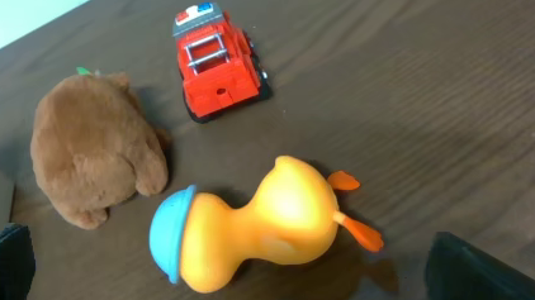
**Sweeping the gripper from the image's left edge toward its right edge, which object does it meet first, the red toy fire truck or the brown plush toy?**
the brown plush toy

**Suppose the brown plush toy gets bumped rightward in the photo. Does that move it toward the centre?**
yes

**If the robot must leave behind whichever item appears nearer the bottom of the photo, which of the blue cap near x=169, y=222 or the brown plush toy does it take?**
the brown plush toy

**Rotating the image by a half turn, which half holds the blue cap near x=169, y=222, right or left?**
right

